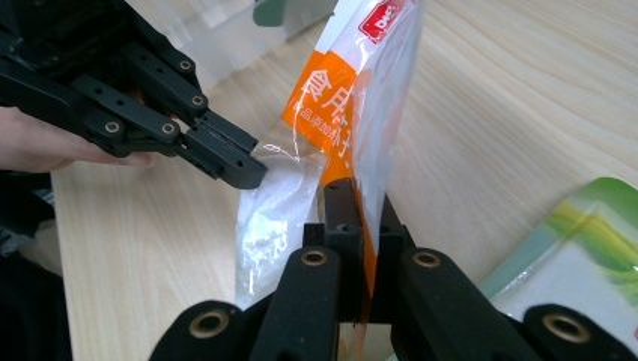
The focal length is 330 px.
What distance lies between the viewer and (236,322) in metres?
0.054

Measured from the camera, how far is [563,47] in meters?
0.230

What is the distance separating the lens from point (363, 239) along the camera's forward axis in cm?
7.8

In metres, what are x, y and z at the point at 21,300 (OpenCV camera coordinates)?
(-0.278, 0.112, 0.305)

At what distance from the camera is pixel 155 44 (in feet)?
0.556

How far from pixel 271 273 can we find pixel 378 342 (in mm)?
71

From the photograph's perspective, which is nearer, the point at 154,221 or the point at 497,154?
the point at 497,154

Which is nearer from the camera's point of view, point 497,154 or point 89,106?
point 89,106

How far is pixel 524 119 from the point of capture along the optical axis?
0.695 ft

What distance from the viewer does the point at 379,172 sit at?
0.300ft

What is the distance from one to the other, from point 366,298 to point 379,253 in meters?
0.011

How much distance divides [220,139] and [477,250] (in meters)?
0.151

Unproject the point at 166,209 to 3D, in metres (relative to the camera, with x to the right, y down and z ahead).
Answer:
(-0.116, 0.022, 0.249)

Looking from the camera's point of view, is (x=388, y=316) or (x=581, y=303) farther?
(x=581, y=303)

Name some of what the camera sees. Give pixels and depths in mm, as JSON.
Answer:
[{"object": "green-and-white packet", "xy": [578, 248], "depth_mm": 150}]

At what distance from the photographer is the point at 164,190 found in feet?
0.848

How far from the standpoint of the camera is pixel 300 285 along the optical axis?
6.2 cm

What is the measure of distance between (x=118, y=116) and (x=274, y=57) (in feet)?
0.592
